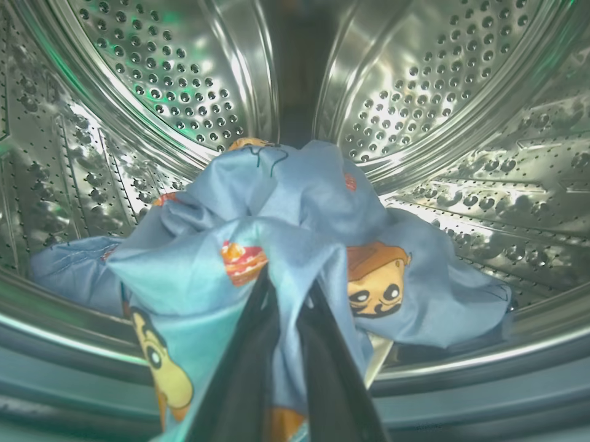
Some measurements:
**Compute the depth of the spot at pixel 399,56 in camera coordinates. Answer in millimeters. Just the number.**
306

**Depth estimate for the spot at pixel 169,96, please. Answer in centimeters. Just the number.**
34.1

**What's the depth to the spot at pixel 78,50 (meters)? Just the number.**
0.306

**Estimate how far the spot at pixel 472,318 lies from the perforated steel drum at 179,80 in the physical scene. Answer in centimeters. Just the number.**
34.5

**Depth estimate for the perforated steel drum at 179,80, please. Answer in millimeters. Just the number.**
329

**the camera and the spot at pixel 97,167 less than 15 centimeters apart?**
no

